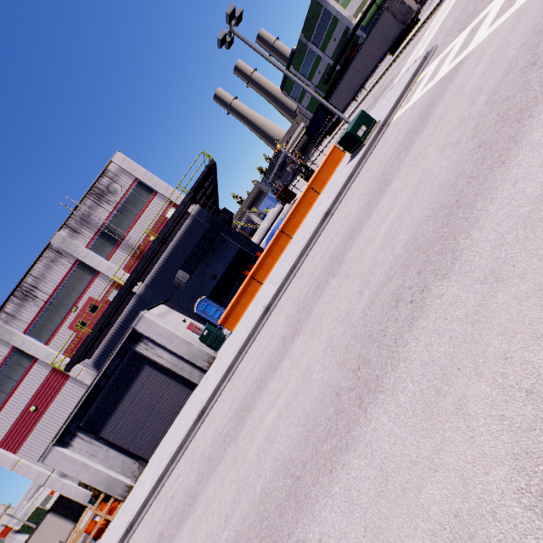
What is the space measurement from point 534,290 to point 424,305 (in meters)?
1.27

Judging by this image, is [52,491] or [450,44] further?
[52,491]

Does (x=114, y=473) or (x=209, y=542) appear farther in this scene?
(x=114, y=473)

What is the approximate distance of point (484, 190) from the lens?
13.2 feet

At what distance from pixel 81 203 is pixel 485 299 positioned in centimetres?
2649

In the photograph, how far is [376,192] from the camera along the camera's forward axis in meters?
8.44

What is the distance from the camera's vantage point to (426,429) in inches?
107

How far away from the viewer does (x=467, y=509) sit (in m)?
2.08

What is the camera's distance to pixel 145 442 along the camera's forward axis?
50.2 feet

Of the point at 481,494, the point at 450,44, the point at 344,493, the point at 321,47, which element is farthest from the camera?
the point at 321,47

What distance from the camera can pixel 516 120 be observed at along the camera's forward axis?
4.34 metres

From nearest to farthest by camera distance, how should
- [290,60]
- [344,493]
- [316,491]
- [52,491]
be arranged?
[344,493]
[316,491]
[290,60]
[52,491]

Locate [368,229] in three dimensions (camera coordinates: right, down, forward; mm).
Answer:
(2576, -1114, 7199)

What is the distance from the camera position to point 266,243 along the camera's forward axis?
85.9 feet

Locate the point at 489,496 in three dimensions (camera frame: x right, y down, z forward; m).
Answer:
(1.62, 1.67, 2.02)

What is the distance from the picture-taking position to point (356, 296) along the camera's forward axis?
5625 mm

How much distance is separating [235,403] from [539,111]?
946 centimetres

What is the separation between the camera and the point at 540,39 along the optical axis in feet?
16.9

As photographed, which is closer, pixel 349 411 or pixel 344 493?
pixel 344 493

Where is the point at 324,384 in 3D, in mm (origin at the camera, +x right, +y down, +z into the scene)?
(935, 1996, 4785)

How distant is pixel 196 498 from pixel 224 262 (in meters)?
18.3

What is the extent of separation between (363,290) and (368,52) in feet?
123

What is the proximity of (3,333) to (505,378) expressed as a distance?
2914 centimetres
